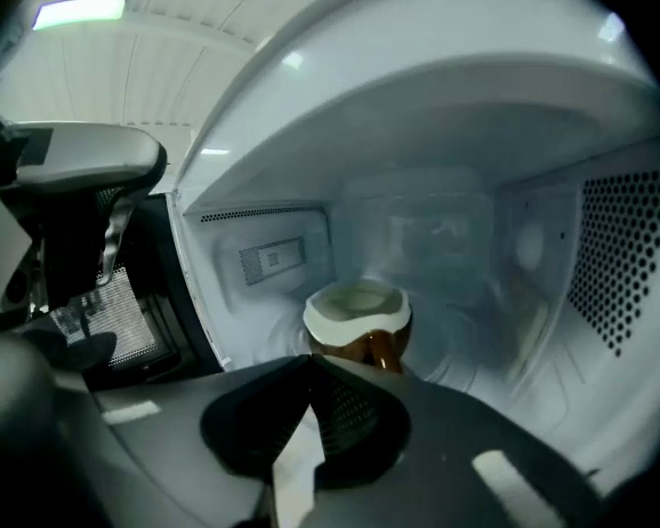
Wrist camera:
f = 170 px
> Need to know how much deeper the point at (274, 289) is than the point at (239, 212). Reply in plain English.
About 7.7 centimeters.
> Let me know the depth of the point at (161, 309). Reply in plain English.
Looks like 13.5 centimeters.
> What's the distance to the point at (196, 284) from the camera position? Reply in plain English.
About 15.9 centimeters.
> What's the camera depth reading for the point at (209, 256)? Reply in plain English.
16.9 centimeters, roughly.
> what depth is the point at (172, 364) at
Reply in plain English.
Roughly 14.4 centimeters.
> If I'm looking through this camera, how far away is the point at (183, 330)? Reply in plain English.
The depth is 15.2 centimeters.
